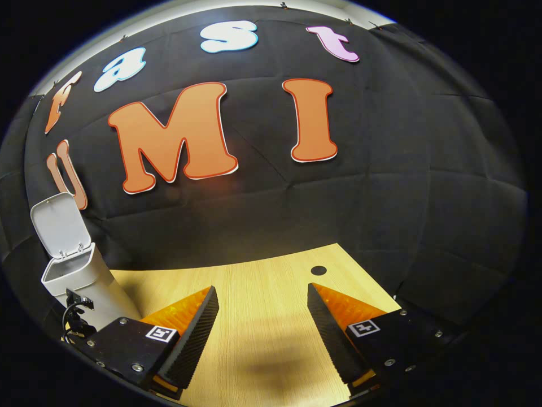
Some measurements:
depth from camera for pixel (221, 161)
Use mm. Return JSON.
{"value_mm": 516}

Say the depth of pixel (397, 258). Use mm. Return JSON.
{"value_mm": 887}

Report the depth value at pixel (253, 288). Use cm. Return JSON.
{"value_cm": 54.6}

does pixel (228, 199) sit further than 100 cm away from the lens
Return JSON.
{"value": false}

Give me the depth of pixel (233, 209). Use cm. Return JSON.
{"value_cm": 58.6}

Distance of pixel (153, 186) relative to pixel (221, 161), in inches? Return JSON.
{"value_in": 9.2}

